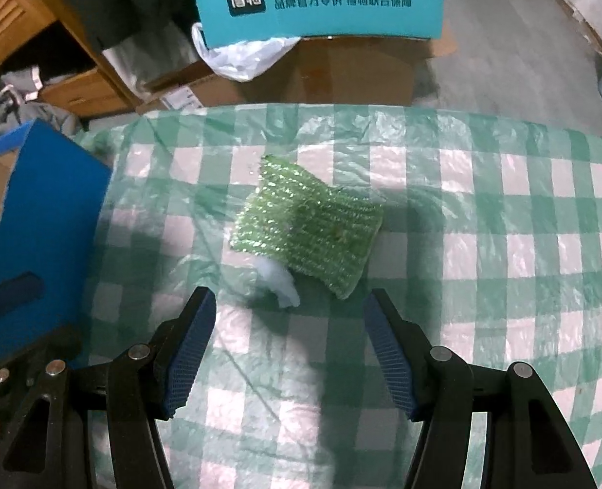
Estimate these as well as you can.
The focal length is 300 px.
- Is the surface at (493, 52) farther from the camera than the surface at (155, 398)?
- Yes
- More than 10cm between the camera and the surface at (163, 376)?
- No
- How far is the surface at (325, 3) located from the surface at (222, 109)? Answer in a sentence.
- Between the surface at (325, 3) and the surface at (222, 109), the distance is 22.1cm.
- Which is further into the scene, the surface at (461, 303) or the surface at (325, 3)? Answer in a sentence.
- Checking the surface at (461, 303) against the surface at (325, 3), the farther from the camera turns out to be the surface at (325, 3).
